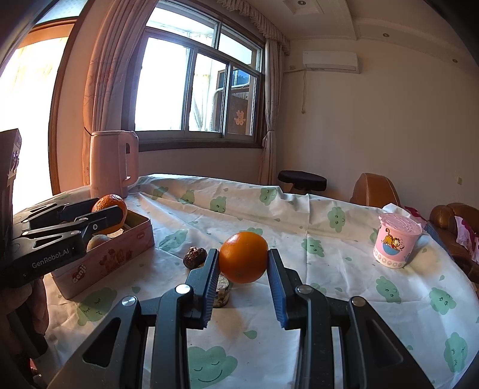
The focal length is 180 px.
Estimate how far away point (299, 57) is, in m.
1.930
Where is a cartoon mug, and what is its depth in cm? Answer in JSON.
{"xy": [398, 234], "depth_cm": 23.5}
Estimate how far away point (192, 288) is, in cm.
7.6
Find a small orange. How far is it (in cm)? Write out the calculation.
Position in the image: (243, 254)
Endpoints: (243, 231), (243, 283)
Span in pixels = 283 - 231 = 52 px
Real span: about 3.4 cm
Depth = focal length * real span / span in pixels = 180 * 3.4 / 52 = 11.8 cm
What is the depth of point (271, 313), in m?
0.183
